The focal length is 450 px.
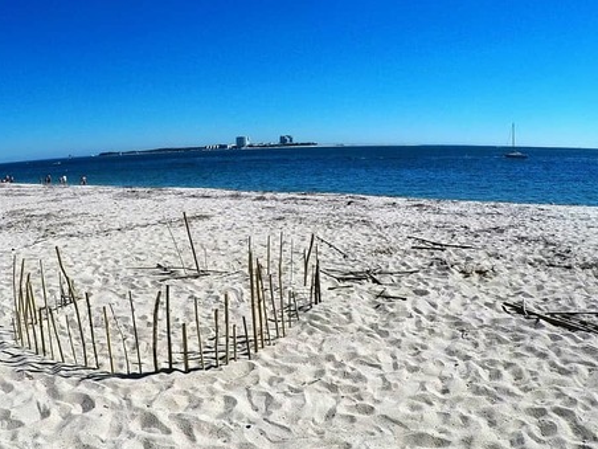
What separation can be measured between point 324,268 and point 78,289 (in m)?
4.04

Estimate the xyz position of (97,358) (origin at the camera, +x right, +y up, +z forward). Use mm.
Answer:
(-2020, -1339, 4233)

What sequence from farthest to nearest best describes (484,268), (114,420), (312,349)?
(484,268) > (312,349) > (114,420)

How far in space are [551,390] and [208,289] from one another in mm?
4333

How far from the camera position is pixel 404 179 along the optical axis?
120 feet

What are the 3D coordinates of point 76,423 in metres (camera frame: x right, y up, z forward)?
(-1.74, -1.55, 3.27)

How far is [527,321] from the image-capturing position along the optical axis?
18.4 ft

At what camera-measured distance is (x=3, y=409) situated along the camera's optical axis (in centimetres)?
338

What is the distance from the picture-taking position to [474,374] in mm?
4370

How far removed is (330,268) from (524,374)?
3.86 meters

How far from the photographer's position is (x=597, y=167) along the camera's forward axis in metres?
55.7

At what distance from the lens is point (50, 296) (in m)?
6.20

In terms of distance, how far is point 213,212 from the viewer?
48.7 feet

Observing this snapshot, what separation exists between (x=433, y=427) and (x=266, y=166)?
59929 mm

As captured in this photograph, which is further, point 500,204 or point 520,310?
point 500,204

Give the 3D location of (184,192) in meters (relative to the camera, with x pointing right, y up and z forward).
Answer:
(-6.16, 1.69, 23.37)

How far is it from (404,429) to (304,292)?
10.6 feet

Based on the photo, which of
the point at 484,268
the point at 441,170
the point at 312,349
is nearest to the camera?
the point at 312,349

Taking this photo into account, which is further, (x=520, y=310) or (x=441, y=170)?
(x=441, y=170)

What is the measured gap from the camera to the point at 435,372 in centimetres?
437

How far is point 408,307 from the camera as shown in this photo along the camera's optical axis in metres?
5.97

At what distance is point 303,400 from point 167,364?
1.44 metres
